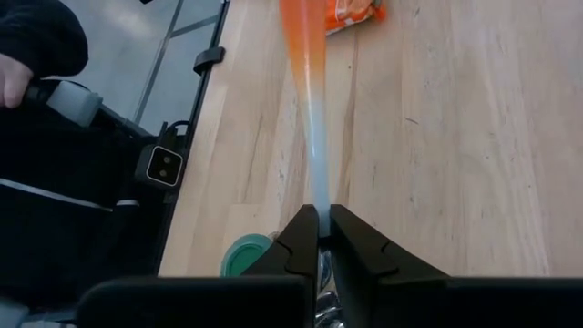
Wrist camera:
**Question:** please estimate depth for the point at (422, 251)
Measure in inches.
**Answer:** 9.0 in

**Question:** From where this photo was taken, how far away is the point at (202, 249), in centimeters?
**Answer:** 33.4 cm

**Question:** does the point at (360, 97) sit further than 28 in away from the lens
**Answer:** No

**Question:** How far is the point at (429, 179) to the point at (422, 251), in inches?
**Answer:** 2.3 in

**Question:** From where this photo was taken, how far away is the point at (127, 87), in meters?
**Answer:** 2.374 m

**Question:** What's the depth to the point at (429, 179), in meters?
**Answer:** 0.244 m

